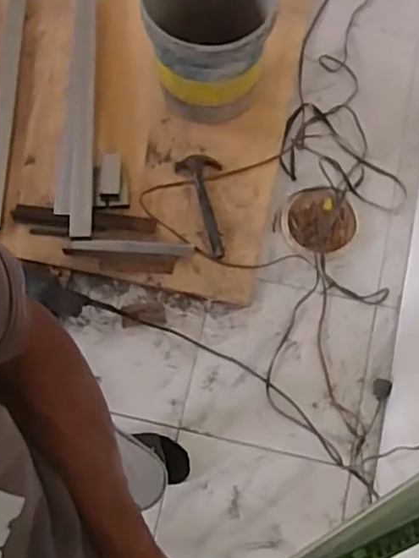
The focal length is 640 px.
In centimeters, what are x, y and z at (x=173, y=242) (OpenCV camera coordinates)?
(-8.8, -8.5, 151.3)

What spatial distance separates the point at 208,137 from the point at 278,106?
0.200 meters

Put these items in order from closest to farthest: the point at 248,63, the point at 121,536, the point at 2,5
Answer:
1. the point at 121,536
2. the point at 248,63
3. the point at 2,5

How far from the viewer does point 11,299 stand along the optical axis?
38.1cm

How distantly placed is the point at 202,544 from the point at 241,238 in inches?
27.71

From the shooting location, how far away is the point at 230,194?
1.583 metres

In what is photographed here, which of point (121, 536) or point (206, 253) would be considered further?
point (206, 253)

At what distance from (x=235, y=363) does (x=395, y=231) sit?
0.505 m

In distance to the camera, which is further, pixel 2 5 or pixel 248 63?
pixel 2 5

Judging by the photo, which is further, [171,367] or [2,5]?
[2,5]

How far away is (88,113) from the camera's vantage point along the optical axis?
1.641 m

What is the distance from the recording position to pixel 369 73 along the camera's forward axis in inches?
66.64

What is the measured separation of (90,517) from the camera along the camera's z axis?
1.793 feet

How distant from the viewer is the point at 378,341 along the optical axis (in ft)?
4.876

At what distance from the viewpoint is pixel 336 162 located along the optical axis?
1619mm

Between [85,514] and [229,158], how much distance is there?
1.192m

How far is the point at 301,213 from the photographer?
5.145ft

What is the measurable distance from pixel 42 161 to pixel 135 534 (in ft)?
4.066

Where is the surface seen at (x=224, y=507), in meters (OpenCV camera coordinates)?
(0.032, 0.499, 1.361)

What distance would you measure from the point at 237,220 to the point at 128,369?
0.450 meters

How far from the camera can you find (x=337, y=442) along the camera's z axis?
1.402 meters

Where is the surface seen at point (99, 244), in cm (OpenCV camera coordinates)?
(-26.2, -7.9, 150.7)

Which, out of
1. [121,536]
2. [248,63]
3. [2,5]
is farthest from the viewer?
[2,5]
